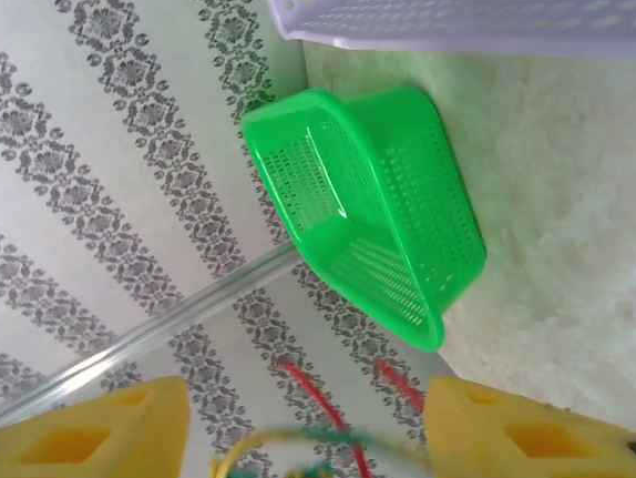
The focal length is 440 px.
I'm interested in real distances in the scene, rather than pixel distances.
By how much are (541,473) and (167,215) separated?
66.4 cm

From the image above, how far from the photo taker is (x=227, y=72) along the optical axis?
1.827ft

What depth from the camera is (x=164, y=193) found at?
63.3 centimetres

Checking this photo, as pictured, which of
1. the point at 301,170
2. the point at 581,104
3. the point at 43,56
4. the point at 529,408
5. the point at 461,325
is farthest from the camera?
the point at 301,170

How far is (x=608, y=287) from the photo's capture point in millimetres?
313

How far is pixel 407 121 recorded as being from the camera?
35.2cm

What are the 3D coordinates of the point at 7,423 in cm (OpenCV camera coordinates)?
(-53.9, 31.9, 73.6)

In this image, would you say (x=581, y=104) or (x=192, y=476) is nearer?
(x=581, y=104)

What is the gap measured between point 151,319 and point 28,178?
0.374m

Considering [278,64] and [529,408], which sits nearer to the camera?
[529,408]

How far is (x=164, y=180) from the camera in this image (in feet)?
2.027

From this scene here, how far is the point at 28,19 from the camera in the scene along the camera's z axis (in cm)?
40.6

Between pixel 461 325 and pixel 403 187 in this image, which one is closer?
pixel 403 187

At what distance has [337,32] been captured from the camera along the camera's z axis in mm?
303

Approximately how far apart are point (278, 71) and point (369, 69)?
20.1cm

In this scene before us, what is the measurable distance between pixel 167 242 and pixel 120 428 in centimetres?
66.9

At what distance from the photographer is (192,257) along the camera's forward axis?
0.758 meters

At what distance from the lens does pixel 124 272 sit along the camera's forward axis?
69.4cm

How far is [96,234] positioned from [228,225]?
0.214m

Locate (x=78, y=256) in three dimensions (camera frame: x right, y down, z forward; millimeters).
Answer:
(-351, 26, 624)

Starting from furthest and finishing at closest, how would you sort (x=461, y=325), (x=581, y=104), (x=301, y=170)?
1. (x=301, y=170)
2. (x=461, y=325)
3. (x=581, y=104)

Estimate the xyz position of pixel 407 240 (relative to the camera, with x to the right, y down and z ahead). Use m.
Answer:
(0.069, 0.001, 0.340)

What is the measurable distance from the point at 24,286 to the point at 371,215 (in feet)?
1.661
